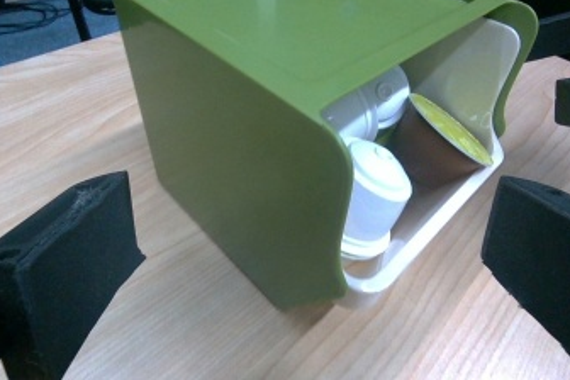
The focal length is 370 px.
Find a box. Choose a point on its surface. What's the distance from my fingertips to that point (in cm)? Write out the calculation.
Where the fingertips would meet: at (306, 201), depth: about 11.4 cm
Box: at (253, 44), depth: about 13.4 cm
Forward = object depth - fingertip depth = 13.4 - 11.4 = 2.0 cm
Right of the fingertips: about -1.7 cm
Down from the fingertips: about -5.6 cm
Straight-line distance = sqrt(forward^2 + right^2 + down^2) = sqrt(2.0^2 + (-1.7)^2 + (-5.6)^2) = 6.2 cm
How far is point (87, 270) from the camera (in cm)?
7.1
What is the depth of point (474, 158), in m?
0.17
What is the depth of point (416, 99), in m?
0.19
